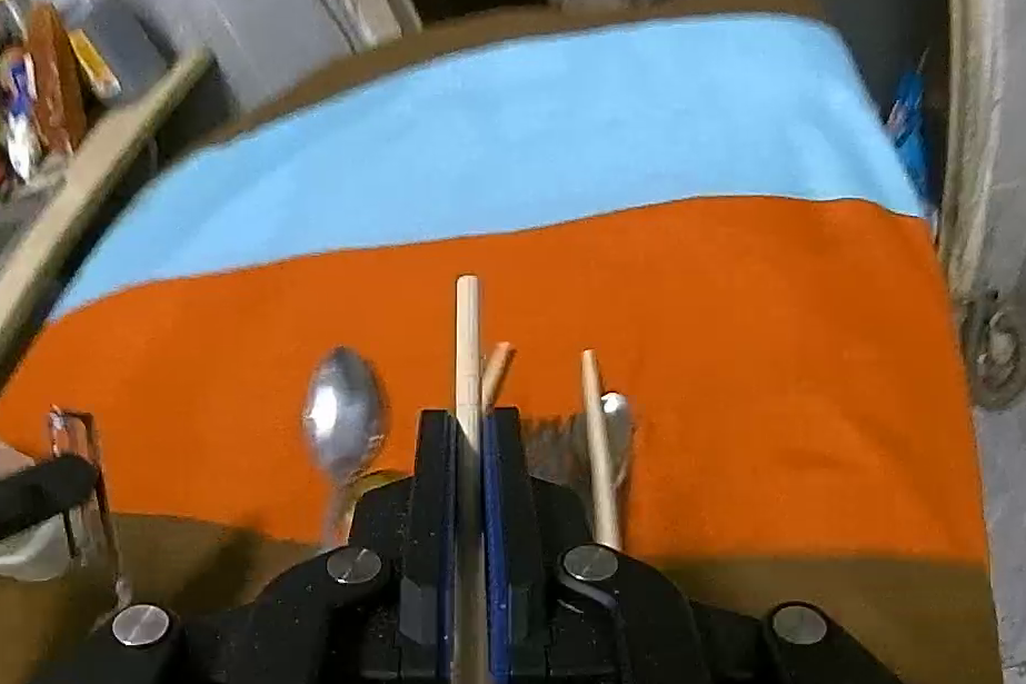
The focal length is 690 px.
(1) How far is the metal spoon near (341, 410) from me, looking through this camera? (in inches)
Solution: 10.2 inches
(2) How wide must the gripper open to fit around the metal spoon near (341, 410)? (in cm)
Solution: 4.0 centimetres
